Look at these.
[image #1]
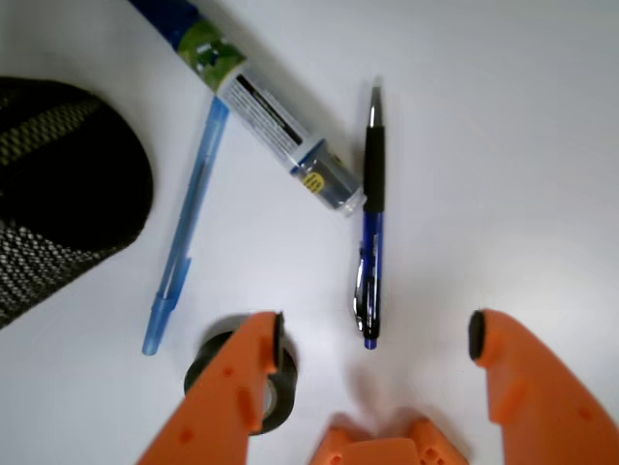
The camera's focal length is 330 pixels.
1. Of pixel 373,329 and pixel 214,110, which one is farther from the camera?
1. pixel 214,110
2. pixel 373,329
2
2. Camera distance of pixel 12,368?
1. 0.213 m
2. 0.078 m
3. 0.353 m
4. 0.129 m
1
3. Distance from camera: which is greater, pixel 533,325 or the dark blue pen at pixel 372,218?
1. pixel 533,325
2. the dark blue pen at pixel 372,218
1
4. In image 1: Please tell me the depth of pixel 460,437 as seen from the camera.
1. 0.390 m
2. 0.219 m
2
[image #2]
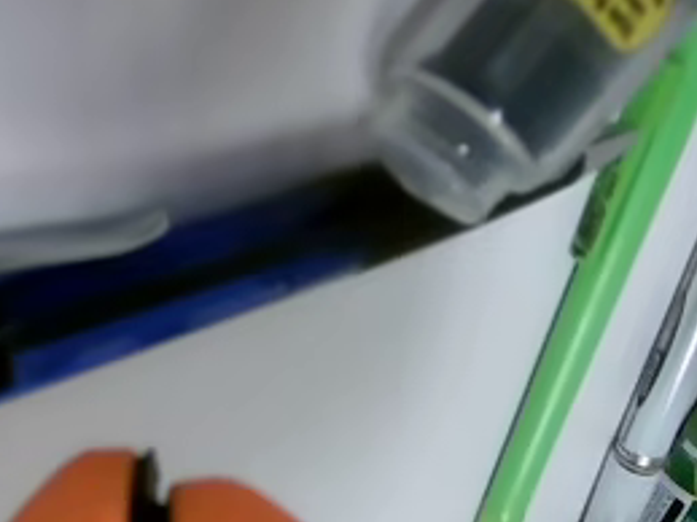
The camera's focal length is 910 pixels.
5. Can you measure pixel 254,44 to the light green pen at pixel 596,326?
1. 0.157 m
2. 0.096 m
2
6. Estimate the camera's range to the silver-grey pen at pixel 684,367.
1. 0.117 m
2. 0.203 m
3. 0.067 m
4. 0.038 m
2
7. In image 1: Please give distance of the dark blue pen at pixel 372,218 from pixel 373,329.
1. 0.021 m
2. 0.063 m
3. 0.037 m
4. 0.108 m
2
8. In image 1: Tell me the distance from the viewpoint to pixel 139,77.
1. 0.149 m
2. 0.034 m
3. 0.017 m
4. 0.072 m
1
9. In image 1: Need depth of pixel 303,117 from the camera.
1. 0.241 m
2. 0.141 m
2
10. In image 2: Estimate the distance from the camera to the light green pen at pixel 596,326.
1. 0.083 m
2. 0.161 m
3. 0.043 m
2
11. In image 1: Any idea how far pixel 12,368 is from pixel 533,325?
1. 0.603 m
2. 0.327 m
2
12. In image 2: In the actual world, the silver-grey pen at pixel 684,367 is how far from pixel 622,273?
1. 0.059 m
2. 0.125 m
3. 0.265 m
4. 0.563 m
1
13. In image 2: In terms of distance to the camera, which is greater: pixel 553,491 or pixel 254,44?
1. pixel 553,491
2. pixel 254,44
1
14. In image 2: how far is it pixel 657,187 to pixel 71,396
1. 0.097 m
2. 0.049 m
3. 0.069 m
1
